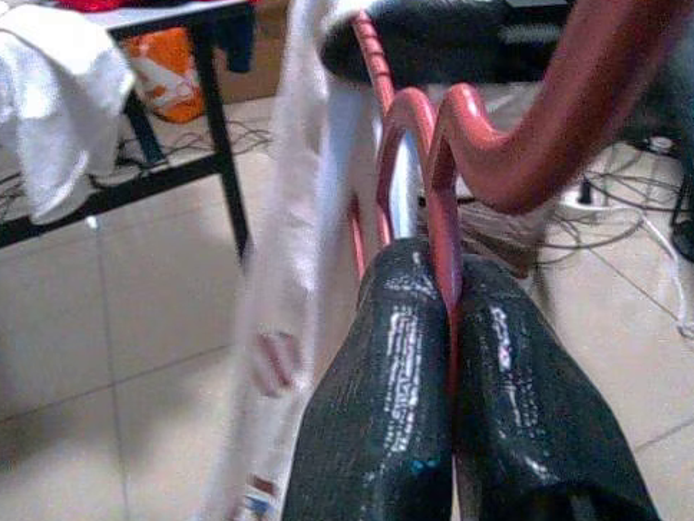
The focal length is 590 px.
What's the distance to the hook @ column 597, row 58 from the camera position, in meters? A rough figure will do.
About 0.07 meters

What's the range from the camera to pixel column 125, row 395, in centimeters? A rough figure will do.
About 109 centimeters

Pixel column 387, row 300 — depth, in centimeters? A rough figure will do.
About 7 centimeters

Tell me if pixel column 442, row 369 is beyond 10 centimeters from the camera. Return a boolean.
False

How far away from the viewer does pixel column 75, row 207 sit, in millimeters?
About 710 millimeters

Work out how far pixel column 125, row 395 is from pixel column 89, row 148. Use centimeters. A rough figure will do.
About 55 centimeters

